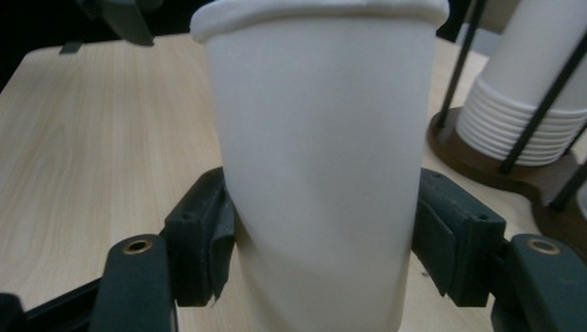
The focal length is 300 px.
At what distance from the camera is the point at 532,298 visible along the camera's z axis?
47mm

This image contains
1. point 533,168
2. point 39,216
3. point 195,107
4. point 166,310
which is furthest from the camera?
point 195,107

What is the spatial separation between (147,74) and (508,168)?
0.363 meters

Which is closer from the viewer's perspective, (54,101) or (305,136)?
(305,136)

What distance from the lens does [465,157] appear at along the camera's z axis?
224mm

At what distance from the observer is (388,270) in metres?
0.070

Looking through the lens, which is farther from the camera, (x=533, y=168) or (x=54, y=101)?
(x=54, y=101)

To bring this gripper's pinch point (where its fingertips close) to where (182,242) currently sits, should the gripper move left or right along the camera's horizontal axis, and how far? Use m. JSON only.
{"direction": "left", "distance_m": 0.031}

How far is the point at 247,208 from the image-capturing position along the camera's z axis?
67 millimetres

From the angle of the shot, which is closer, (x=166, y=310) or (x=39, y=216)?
(x=166, y=310)

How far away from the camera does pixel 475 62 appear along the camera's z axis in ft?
1.324

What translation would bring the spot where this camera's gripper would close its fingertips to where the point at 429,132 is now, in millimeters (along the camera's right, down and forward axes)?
(106, -35, 140)

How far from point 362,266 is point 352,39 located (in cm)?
4.6

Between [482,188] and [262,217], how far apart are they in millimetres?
206

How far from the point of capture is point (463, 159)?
0.222m

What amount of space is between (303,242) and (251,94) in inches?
1.25

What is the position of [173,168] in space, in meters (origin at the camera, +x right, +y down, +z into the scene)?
(-0.088, 0.002, 0.222)

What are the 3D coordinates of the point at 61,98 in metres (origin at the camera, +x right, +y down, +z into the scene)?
(-0.231, -0.067, 0.298)

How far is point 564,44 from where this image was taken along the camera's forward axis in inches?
6.74

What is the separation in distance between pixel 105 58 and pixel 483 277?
449 millimetres

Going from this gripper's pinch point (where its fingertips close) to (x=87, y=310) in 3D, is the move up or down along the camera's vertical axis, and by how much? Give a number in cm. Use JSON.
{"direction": "down", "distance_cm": 2.1}

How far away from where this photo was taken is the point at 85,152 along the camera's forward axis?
0.768 feet

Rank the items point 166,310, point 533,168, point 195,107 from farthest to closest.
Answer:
1. point 195,107
2. point 533,168
3. point 166,310

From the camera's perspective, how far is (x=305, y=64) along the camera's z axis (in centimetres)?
5.2

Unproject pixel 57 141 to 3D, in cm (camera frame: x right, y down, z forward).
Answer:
(-19.3, -2.0, 24.4)

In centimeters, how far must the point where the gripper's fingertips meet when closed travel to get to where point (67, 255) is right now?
15.0

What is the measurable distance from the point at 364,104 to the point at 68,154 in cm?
25.9
